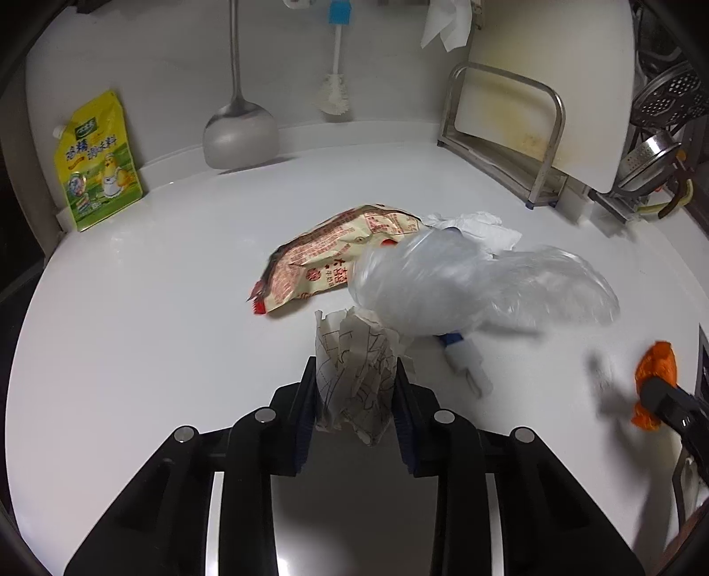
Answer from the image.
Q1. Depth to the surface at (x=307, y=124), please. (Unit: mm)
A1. The camera is 331 millimeters from the surface at (x=307, y=124).

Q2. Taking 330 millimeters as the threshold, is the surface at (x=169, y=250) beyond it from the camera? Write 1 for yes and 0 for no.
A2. 0

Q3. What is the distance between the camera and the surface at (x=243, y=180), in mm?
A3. It's roughly 292 millimeters from the lens.

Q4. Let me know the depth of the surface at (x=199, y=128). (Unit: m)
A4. About 0.27 meters.

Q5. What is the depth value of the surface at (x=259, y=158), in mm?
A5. I'd say 300 millimeters.

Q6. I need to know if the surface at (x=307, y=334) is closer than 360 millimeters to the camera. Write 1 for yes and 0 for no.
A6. 1

